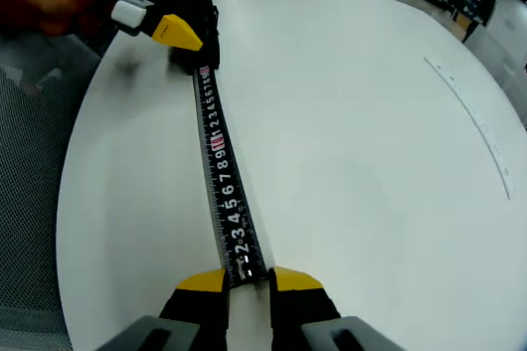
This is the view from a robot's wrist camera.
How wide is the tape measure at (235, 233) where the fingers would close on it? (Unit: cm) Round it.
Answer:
2cm
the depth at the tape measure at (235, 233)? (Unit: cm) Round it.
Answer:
12cm
